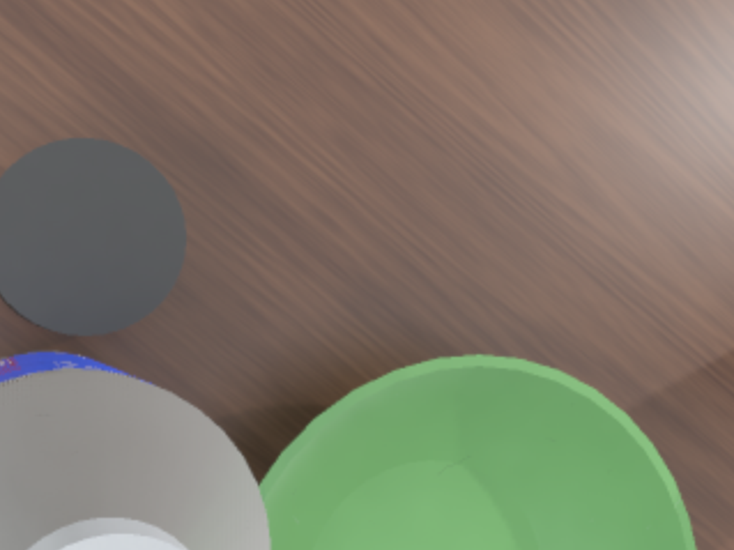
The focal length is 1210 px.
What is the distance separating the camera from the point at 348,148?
351 millimetres

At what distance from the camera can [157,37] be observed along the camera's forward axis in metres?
0.34

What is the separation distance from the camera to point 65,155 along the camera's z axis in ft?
0.97

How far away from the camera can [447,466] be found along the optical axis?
0.35 m

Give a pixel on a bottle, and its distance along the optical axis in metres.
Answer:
(26, 493), 0.178 metres

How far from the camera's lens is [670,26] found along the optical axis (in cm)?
38.5

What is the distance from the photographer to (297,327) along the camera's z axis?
0.34 meters

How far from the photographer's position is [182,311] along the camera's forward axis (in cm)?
33.5

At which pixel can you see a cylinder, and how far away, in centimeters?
[83, 238], 29.7 centimeters
